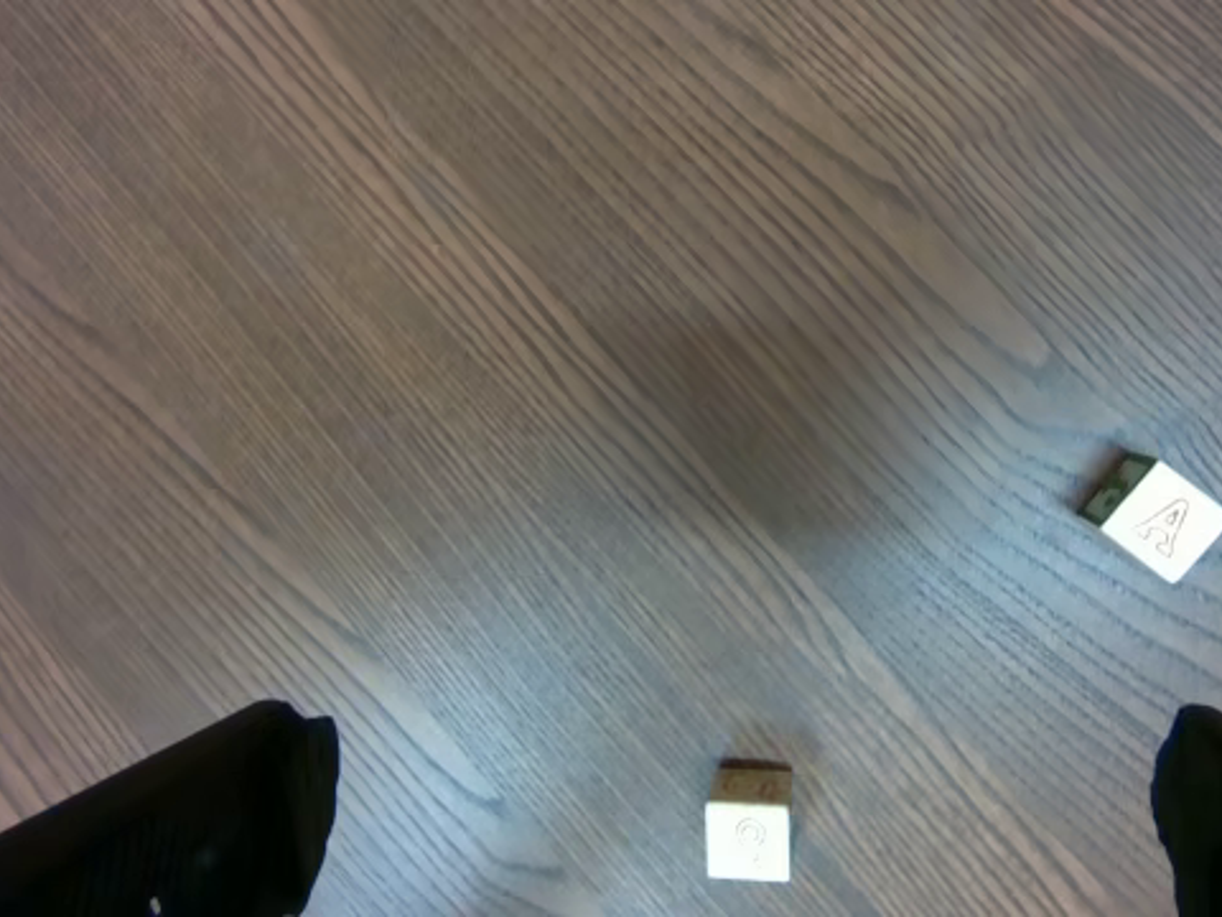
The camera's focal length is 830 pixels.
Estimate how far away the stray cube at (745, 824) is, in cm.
30.7
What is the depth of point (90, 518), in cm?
36.5
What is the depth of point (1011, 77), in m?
0.29
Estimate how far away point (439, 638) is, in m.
0.34
